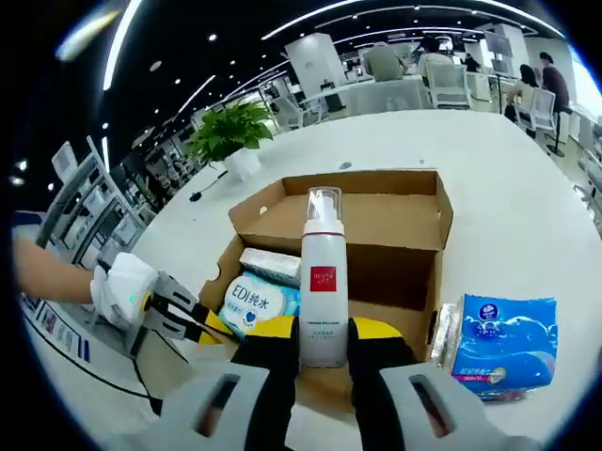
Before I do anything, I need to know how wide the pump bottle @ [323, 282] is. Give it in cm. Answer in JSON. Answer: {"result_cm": 2.6}
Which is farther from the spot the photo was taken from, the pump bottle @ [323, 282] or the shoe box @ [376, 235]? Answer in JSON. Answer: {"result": "shoe box"}
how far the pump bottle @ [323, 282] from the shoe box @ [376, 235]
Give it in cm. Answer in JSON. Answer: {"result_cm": 12.3}
